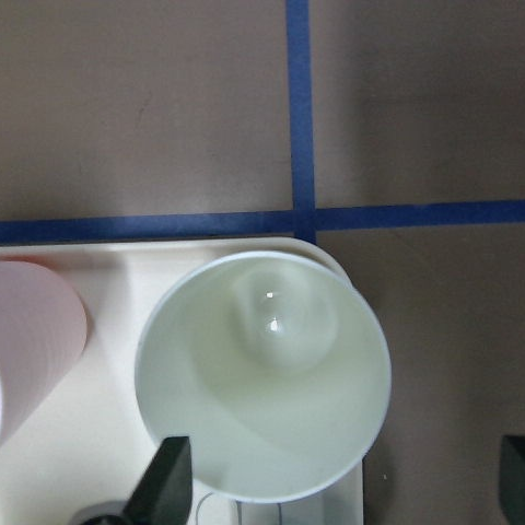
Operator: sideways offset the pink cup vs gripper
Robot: 4.3 in left.
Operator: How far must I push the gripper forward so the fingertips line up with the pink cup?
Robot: 0.6 in.
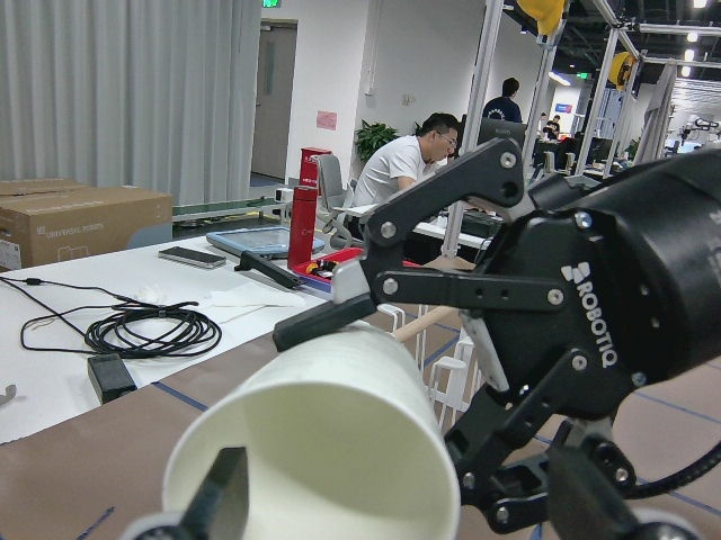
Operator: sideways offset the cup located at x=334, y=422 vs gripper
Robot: 0.8 in left.
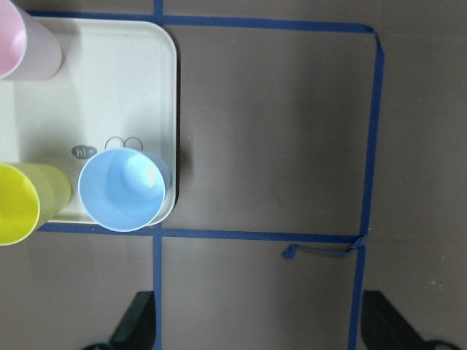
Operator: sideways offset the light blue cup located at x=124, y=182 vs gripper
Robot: 5.3 in left.
